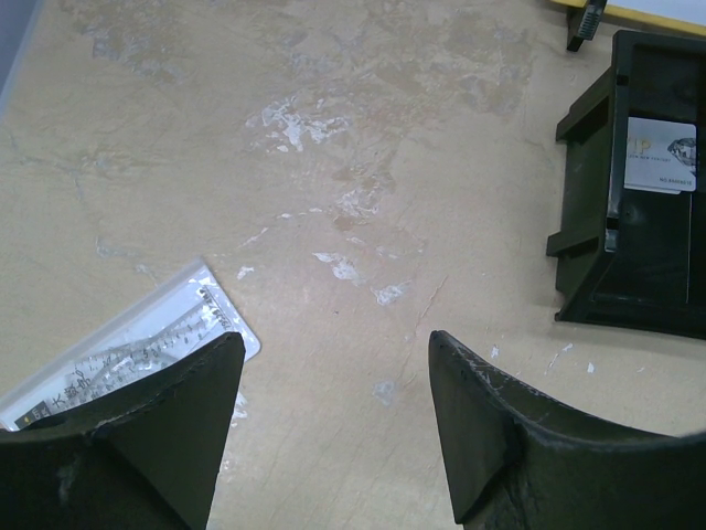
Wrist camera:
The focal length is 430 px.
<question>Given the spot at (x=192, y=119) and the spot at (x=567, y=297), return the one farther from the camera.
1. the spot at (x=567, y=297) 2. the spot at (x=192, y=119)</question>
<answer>2</answer>
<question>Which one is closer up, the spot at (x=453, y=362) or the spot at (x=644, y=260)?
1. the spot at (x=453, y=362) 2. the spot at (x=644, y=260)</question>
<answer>1</answer>
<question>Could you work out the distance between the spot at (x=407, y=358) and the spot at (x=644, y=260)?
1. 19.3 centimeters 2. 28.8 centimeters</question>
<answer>1</answer>
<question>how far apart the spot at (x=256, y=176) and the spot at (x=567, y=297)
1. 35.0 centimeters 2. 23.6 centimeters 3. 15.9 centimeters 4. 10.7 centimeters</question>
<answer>2</answer>
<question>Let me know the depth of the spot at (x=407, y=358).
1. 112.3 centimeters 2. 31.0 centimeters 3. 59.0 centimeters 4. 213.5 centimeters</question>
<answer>2</answer>
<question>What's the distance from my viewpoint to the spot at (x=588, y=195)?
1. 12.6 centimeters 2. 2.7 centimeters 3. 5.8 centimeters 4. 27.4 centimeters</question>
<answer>4</answer>
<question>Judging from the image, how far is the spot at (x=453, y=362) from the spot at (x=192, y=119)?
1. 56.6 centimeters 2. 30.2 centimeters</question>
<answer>2</answer>
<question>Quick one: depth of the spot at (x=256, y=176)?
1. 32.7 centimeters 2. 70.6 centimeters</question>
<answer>1</answer>
